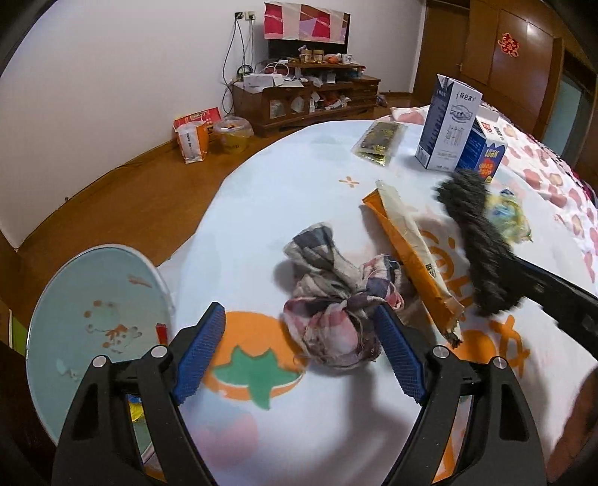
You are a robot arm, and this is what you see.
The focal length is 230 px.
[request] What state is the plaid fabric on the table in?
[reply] Crumpled and bunched up
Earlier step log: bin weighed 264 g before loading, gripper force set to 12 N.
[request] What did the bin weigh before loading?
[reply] 264 g
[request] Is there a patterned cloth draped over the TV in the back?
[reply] Yes, a patterned cloth hangs over the top of it.
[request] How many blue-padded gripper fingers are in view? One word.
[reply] Two
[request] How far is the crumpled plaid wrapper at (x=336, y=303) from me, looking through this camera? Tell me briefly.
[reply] The camera is 4.7in from the crumpled plaid wrapper at (x=336, y=303).
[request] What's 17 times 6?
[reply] 102
